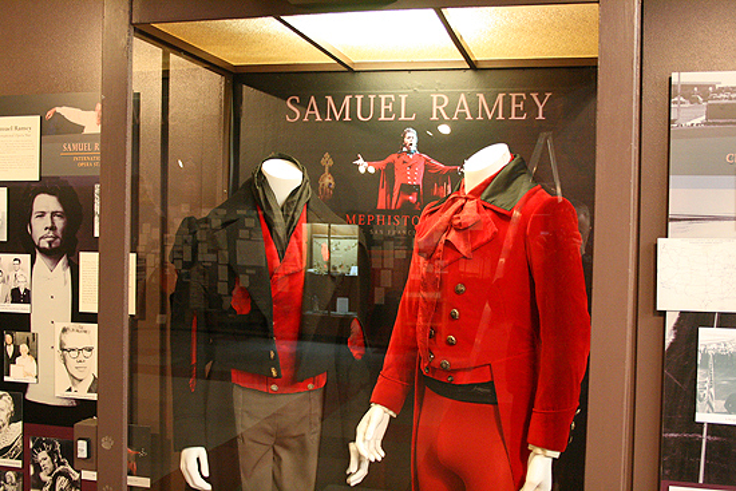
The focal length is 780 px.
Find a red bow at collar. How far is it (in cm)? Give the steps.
Pixel: (455, 226)
Endpoints: (416, 240), (489, 214)
Size in the image = √((489 - 416)² + (240 - 214)²) = 77 px
True size ≈ 18.9 cm
Depth = focal length · true size / size in the image = 780 · 18.9 / 77 = 191.5 cm
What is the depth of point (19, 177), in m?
2.816
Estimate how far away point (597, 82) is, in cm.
183.7
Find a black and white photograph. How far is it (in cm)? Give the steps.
Pixel: (76, 360)
Endpoints: (75, 323), (76, 398)
Size in the image = √((76 - 75)² + (398 - 323)²) = 75 px
True size ≈ 26.7 cm
Depth = focal length · true size / size in the image = 780 · 26.7 / 75 = 277.7 cm
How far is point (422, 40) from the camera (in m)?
1.951
